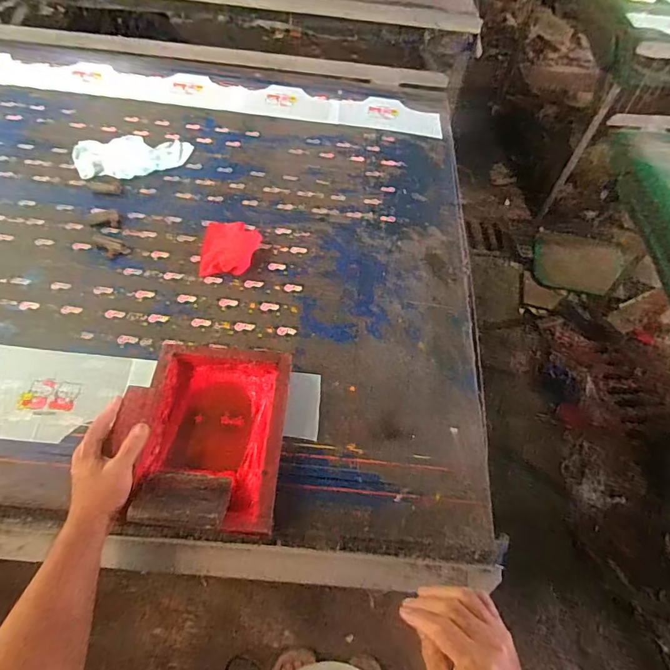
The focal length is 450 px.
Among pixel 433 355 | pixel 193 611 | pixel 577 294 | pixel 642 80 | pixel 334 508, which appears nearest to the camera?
pixel 334 508

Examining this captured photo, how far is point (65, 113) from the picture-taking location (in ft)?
3.754

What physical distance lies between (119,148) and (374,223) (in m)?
0.627

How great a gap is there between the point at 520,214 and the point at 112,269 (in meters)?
2.203

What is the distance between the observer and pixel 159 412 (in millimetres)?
685

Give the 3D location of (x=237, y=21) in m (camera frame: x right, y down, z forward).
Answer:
(-0.388, -1.252, 1.794)

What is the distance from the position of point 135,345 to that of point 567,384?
1.765m

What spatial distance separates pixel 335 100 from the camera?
1.249 m

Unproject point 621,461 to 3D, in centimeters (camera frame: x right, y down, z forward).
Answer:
(112.0, 49.5, 175.6)

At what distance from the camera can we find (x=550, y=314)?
2.087 m

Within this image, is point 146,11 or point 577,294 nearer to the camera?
point 146,11

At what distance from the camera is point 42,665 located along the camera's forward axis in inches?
17.09

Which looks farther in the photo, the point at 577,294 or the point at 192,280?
the point at 577,294

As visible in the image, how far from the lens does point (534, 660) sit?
1.464m

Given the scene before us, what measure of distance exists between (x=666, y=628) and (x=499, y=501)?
62.2 cm

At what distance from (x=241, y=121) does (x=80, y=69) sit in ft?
1.734

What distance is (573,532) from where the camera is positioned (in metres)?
1.646

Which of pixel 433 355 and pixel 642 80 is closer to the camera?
pixel 433 355

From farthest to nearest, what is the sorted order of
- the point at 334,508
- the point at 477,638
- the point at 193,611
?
the point at 193,611 > the point at 334,508 > the point at 477,638

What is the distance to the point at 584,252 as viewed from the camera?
7.510 ft

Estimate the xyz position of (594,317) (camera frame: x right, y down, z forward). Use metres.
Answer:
(1.255, -0.083, 2.170)

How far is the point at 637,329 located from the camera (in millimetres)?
2097

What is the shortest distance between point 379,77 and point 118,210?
884mm
